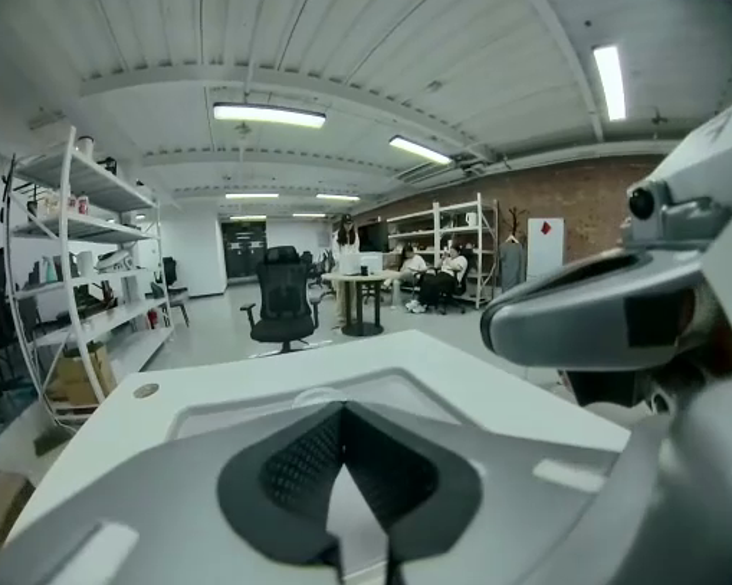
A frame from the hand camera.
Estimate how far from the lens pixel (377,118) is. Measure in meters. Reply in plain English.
Pixel (377,118) lies at roughly 1.811 m from the camera.
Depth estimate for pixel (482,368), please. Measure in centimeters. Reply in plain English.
The depth of pixel (482,368) is 30.7 cm.
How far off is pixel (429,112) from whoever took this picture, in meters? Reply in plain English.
Pixel (429,112) lies at roughly 1.813 m from the camera.
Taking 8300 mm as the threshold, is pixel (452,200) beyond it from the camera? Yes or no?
no
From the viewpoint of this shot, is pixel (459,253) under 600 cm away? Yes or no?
yes
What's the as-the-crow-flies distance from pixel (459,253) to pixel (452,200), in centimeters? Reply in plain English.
From pixel (459,253) to pixel (452,200) it is 120.2 cm.
